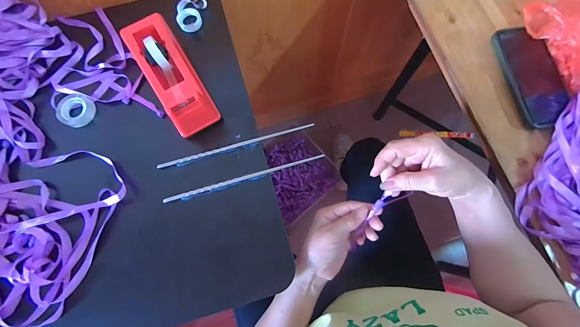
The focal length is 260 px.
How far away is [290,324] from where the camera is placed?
34.0cm

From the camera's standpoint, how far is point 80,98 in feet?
1.266

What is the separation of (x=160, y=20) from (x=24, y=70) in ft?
0.782

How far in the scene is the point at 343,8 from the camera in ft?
2.135

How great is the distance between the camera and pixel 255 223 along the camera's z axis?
34.6 cm

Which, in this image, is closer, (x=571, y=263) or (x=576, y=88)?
(x=571, y=263)

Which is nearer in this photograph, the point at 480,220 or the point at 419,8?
the point at 480,220

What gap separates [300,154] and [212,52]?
65.9cm

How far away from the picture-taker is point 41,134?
1.268ft

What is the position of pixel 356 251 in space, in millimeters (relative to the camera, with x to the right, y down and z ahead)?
(154, 202, 603)

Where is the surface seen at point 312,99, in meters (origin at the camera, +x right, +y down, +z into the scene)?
(0.092, -0.258, 1.063)

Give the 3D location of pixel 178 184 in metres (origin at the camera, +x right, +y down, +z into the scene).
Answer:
(-0.156, 0.029, 0.367)

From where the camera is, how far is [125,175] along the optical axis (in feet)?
1.248

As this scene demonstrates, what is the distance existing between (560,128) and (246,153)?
44.2 centimetres

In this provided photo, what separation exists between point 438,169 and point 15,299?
1.773 feet

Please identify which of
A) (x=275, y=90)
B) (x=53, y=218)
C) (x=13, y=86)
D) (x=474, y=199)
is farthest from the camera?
(x=275, y=90)

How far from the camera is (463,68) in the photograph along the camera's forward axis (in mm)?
414

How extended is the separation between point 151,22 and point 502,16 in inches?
21.68

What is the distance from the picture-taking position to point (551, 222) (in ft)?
1.126

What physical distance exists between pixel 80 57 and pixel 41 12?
0.284 ft

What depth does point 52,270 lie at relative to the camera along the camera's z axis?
33.5cm

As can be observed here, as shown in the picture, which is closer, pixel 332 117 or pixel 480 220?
pixel 480 220

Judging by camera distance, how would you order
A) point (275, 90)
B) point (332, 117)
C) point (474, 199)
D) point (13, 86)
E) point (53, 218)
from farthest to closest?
point (332, 117) → point (275, 90) → point (13, 86) → point (53, 218) → point (474, 199)
